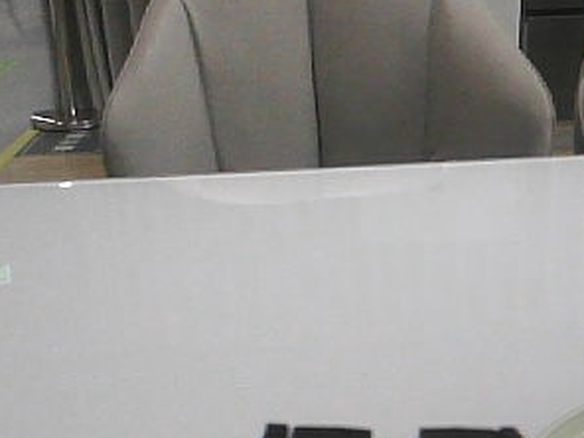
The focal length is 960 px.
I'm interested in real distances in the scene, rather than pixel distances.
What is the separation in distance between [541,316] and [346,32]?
0.629m

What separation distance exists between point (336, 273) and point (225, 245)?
10.2cm

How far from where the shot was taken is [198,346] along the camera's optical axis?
22.44 inches

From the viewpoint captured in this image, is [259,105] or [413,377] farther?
[259,105]

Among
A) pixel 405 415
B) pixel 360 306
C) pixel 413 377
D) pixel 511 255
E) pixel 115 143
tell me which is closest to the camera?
pixel 405 415

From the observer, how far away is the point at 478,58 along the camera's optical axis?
3.500 feet

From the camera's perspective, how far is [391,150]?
3.703ft

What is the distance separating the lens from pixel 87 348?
0.578 meters

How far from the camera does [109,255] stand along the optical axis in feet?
2.333

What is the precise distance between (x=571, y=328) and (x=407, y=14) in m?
0.634

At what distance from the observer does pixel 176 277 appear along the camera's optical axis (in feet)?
2.185

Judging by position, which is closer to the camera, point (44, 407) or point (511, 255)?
point (44, 407)

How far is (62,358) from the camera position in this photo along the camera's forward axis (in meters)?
0.567

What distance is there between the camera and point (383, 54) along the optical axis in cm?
111.8

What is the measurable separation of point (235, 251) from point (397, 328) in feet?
0.573

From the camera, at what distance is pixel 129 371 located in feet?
1.790

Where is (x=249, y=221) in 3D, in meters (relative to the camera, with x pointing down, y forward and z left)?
(0.002, 0.760, 0.033)

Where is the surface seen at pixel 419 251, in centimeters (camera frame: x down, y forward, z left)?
(2.3, 68.2, -9.0)

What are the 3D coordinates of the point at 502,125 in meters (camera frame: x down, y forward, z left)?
(-0.104, 1.054, -0.231)

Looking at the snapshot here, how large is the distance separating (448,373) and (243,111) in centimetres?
64.9

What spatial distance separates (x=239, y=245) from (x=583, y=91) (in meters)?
0.530

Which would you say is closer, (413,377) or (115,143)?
(413,377)

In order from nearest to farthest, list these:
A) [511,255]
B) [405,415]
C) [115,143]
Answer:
1. [405,415]
2. [511,255]
3. [115,143]
